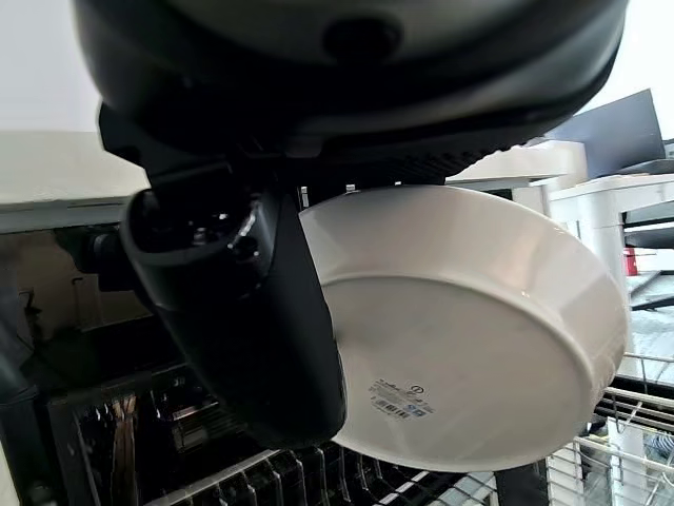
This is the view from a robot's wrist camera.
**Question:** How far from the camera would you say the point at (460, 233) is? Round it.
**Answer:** 9 centimetres.

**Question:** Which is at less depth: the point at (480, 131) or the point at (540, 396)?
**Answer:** The point at (480, 131).

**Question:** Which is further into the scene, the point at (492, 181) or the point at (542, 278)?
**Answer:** The point at (492, 181).

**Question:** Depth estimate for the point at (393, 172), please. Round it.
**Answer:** 9 centimetres.

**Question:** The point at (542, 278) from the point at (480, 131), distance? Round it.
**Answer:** 6 centimetres.

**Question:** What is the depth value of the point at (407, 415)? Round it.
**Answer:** 13 centimetres.

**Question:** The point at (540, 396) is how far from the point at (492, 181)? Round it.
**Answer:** 33 centimetres.

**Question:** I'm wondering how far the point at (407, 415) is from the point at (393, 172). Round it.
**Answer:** 10 centimetres.

